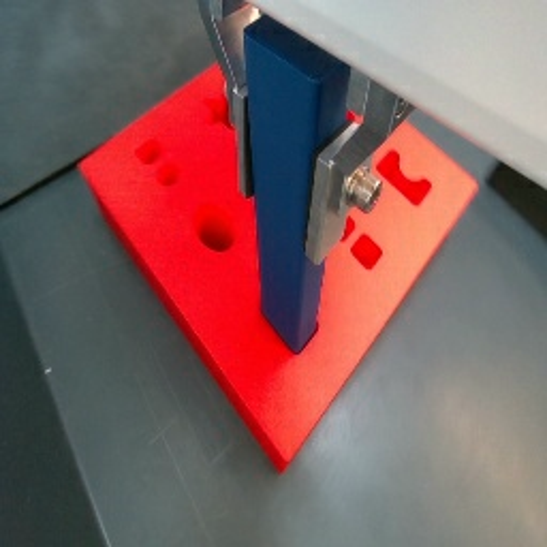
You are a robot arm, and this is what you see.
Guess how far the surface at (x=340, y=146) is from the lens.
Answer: 109 millimetres
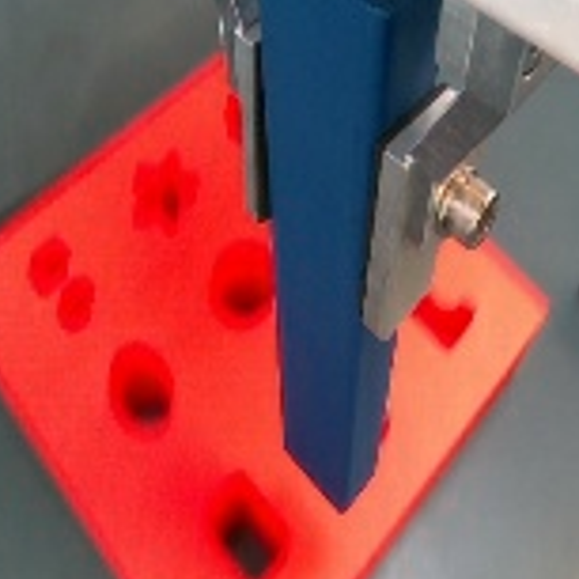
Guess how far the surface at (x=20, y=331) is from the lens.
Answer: 299 millimetres
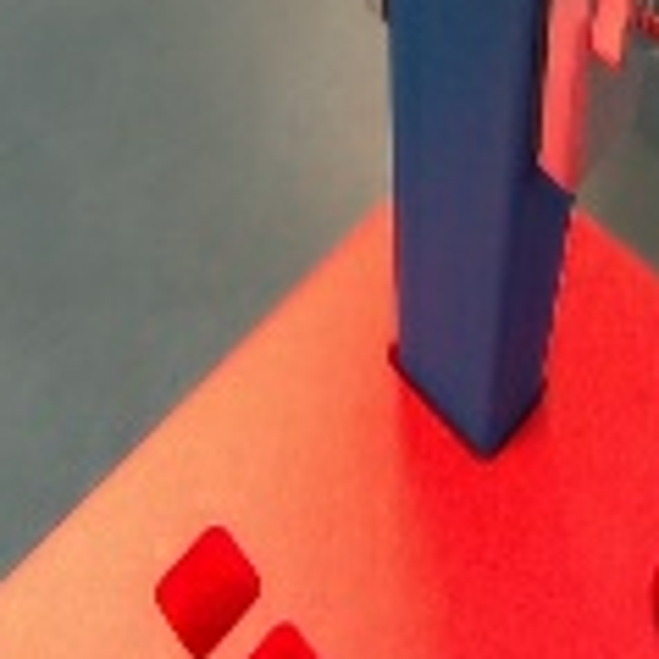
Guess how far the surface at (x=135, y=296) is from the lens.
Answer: 302 millimetres
